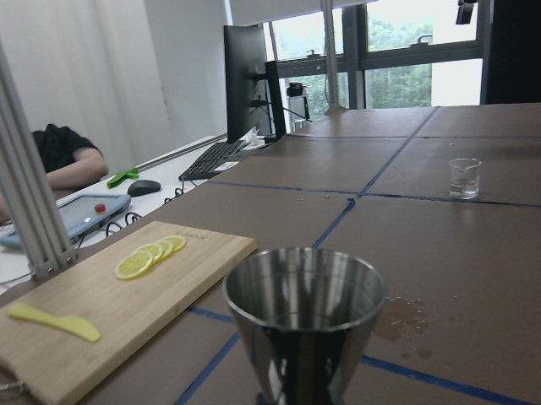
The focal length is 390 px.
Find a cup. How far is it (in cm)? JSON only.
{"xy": [465, 169], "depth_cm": 64.9}
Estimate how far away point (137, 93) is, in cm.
251.1
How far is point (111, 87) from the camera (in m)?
2.545
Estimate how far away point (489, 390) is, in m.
0.331
